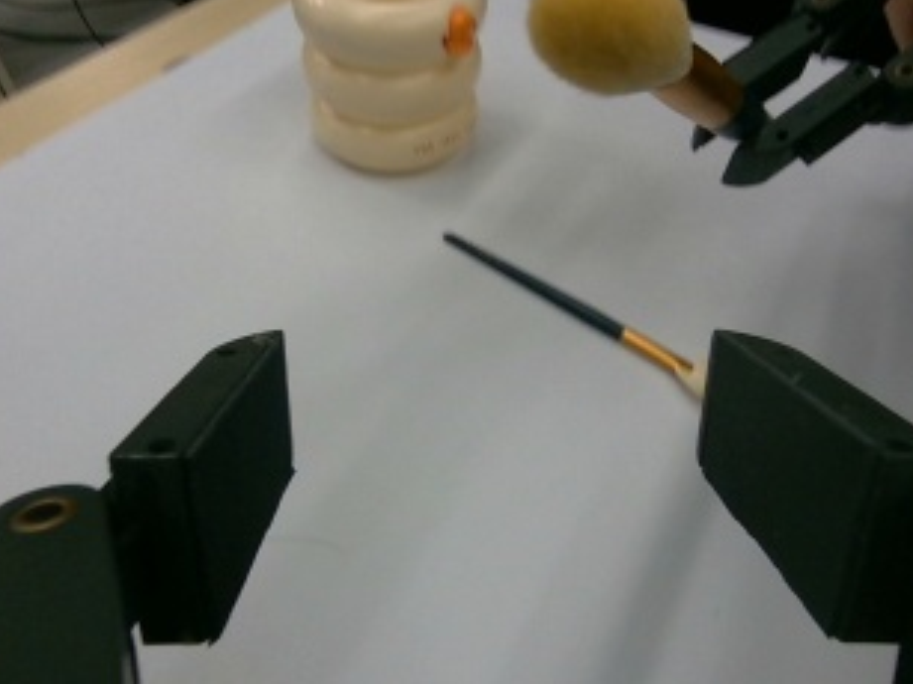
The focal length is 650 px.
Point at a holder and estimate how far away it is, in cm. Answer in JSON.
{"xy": [388, 66], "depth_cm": 32.1}
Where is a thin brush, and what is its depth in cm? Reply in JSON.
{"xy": [572, 310], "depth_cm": 31.3}
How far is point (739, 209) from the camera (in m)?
0.369
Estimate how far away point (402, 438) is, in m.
0.270
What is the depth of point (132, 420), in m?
0.271
